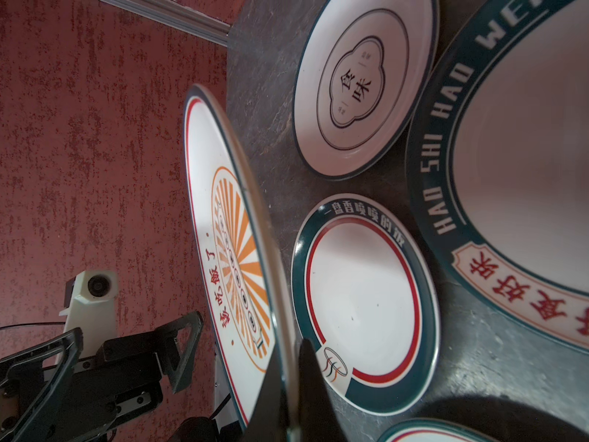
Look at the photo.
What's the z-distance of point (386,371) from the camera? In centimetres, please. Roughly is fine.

21 cm

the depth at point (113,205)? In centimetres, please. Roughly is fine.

54 cm

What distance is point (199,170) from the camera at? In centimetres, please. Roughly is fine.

16 cm

